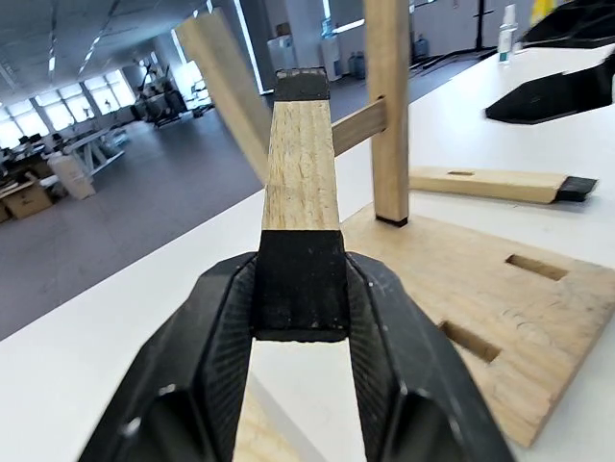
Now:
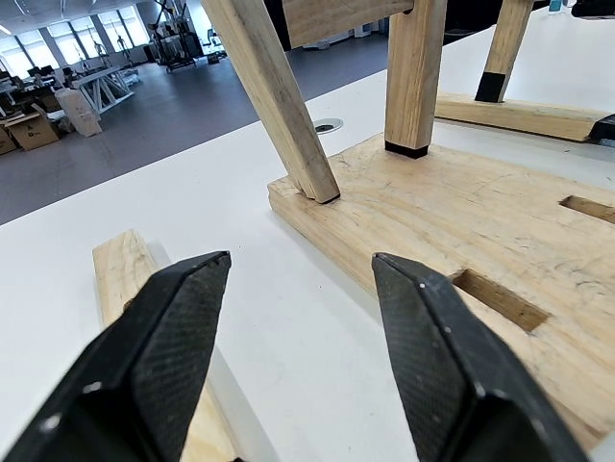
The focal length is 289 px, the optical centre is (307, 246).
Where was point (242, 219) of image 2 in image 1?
hidden
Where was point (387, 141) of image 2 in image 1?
[377, 215]
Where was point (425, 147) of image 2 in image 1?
[405, 218]
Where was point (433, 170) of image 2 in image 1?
[414, 238]
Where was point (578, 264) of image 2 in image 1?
[518, 309]
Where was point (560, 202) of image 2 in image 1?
[506, 260]
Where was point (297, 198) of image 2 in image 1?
hidden
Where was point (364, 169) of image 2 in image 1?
[362, 239]
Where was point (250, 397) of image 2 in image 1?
[308, 432]
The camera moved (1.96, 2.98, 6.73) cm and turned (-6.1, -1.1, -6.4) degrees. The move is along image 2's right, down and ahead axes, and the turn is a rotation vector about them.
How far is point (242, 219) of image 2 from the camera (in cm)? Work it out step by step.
Match in image 1: hidden, so can't triangulate
Depth by eye ≈ 26.2 cm
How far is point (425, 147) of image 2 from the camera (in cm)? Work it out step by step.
Match in image 1: (405, 218)
Lens distortion: small
With the camera's turn undone = (405, 218) rotated by (6.1, 1.1, 6.4) degrees = (417, 198)
Disparity in y = 198 - 147 = 51 px
Pixels from centre = 198 - 246 = -48 px
Depth = (focal length × move down - pixels from centre × move ahead) / disparity = (289 × 2.98 - (-48) × 6.73) / 51 = (861.22 - (-323.04)) / 51 = 1184.26 / 51 = 23.2 cm
